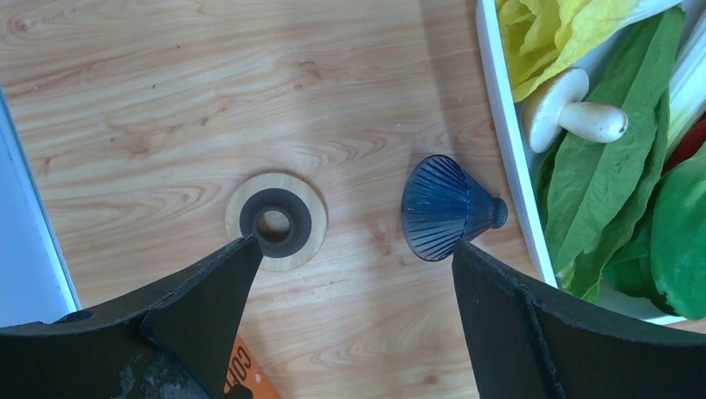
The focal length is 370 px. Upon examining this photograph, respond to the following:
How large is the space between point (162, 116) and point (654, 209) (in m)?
0.440

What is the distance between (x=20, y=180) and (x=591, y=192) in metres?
0.534

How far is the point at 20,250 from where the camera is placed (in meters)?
0.369

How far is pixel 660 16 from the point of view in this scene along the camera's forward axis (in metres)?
0.322

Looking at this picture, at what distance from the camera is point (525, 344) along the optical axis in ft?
0.279

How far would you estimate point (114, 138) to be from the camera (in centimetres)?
36.1

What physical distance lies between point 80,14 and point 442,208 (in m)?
0.376

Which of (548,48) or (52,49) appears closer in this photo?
(548,48)

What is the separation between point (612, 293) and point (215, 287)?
0.385 metres

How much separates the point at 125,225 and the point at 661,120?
0.504 m

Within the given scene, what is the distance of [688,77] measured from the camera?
0.322 m

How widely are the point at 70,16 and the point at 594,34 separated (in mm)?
440

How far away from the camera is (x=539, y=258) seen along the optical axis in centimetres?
30.7

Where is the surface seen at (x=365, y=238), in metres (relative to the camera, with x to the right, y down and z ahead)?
(0.013, 0.040, 0.384)

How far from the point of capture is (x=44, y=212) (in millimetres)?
373

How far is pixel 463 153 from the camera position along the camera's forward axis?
371 mm

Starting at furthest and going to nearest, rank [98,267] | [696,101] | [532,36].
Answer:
1. [98,267]
2. [696,101]
3. [532,36]

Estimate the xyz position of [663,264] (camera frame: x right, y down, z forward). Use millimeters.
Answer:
(239, 50, 284)

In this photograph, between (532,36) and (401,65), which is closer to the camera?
(532,36)

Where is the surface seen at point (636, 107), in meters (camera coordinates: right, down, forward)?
(0.239, -0.078, 0.311)

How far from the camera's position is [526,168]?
0.290 meters

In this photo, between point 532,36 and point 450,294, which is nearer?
point 532,36

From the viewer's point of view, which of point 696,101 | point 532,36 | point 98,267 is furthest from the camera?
point 98,267
